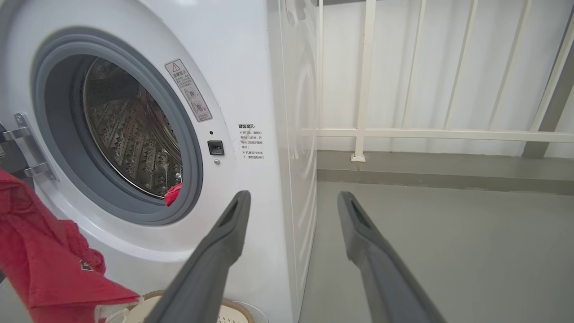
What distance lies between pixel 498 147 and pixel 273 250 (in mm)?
1442

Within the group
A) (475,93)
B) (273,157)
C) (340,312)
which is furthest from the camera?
(475,93)

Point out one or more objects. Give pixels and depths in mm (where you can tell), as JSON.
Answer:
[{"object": "white railing", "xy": [426, 134], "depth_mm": 1115}, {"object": "held garment", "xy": [36, 256]}]

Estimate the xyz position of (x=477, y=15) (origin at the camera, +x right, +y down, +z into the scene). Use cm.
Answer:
(83.1, -64.0, 96.5)

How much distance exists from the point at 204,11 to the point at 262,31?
6.5 cm

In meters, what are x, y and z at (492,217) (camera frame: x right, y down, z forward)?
(0.801, 0.217, 0.820)

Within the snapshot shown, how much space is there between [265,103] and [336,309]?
0.549m

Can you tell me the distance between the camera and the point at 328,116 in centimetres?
129.0

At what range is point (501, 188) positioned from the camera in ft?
3.186

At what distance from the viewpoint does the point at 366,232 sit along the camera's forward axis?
7.9cm

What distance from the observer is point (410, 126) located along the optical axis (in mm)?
1206

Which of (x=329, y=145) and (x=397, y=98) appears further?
(x=329, y=145)

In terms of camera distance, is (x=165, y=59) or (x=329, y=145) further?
(x=329, y=145)

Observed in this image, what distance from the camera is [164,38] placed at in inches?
10.85

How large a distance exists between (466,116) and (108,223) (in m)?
1.481

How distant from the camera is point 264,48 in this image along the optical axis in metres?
0.240

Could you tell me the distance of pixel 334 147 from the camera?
1361mm

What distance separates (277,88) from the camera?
269 mm
